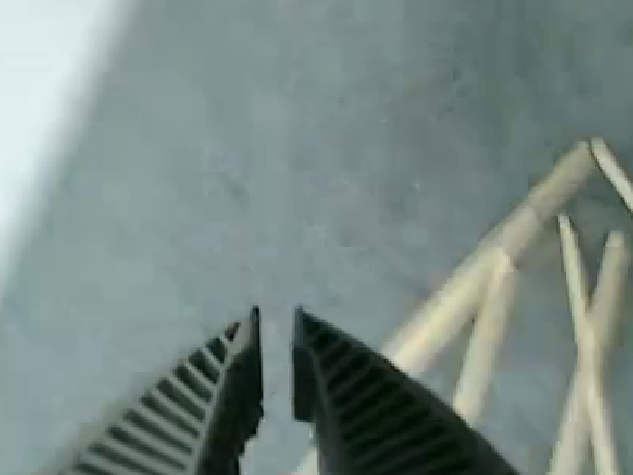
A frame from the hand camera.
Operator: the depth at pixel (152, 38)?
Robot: The camera is 33.5 cm from pixel (152, 38).
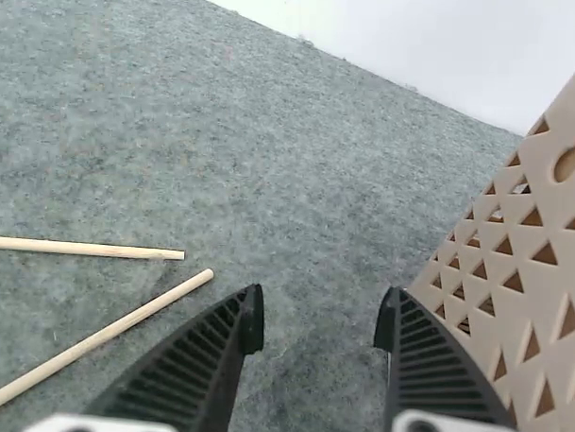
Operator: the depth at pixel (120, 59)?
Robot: The camera is 28.0 cm from pixel (120, 59).
